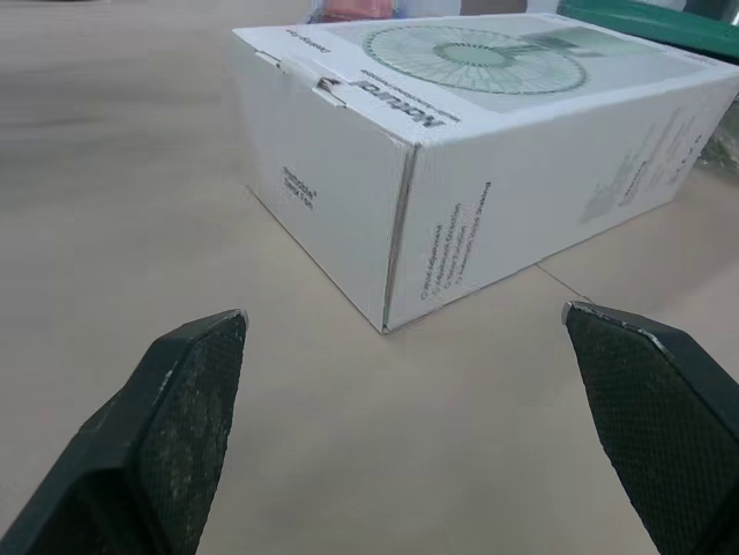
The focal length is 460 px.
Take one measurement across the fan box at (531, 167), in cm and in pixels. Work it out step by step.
Actual size ≈ 28.2 cm
Edges: (248, 184), (698, 157)
Apparent size = √((698 − 248)² + (184 − 157)²) = 451 px
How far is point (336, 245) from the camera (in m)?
0.203
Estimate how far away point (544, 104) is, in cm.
18.2
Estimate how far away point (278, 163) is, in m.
0.225
